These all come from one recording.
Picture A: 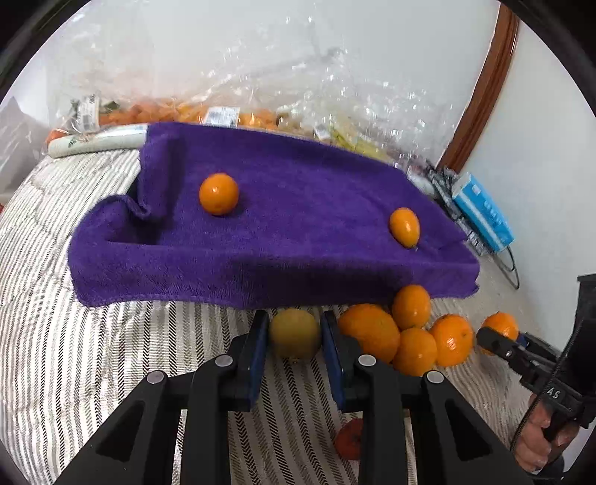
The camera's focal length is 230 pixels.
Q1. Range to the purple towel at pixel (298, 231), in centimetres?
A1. Roughly 19 cm.

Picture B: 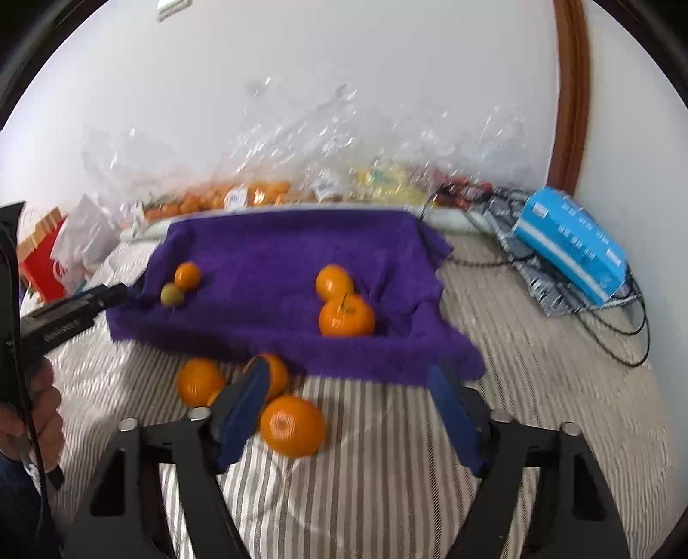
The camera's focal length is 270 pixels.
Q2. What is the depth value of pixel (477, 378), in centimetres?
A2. Estimated at 19 cm.

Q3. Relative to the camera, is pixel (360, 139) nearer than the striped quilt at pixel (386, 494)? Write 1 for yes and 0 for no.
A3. 0

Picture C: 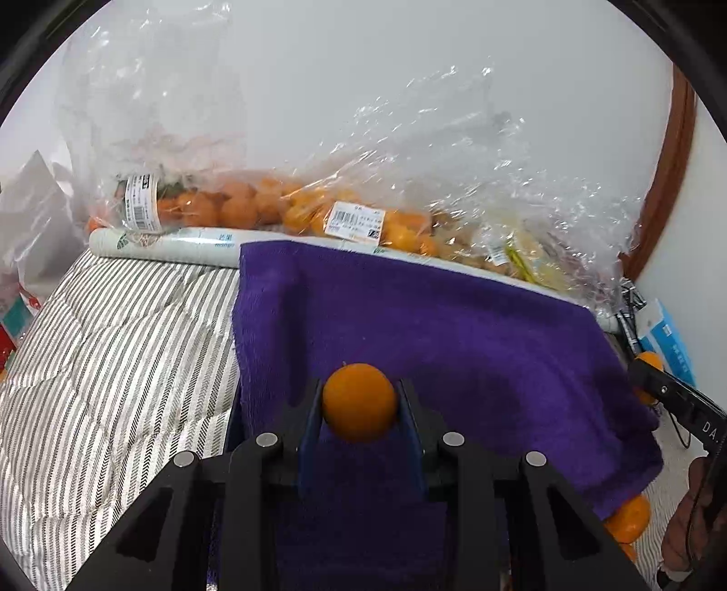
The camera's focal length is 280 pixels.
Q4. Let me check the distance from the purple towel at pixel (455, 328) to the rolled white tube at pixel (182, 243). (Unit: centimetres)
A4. Best guess: 24 cm.

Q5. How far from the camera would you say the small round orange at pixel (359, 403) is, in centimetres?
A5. Maybe 10 cm.

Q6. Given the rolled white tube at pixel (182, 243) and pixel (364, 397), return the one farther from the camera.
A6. That would be the rolled white tube at pixel (182, 243).

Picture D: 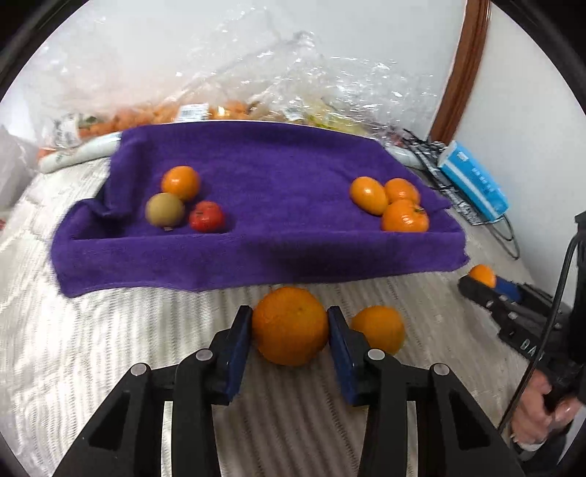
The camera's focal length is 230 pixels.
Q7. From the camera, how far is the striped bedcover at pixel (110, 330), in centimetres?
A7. Around 10 cm.

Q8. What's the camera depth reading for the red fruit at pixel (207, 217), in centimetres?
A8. 15 cm.

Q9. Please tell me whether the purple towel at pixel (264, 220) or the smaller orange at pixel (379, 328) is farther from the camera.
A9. the purple towel

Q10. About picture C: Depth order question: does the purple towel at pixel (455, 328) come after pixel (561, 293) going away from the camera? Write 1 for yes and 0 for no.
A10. 0

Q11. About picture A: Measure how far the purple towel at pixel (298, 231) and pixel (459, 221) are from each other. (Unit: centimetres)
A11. It's about 33 cm.

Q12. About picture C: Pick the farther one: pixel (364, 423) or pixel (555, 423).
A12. pixel (555, 423)

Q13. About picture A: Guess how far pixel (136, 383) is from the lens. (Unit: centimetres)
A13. Close to 8 cm.

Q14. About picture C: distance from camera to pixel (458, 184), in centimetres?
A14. 28 cm from the camera.

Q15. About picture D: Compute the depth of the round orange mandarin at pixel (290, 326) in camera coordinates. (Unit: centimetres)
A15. Depth: 10 cm.

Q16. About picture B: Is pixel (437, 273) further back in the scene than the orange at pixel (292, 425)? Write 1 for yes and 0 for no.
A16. 1

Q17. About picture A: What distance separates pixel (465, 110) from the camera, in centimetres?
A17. Looks like 43 cm.

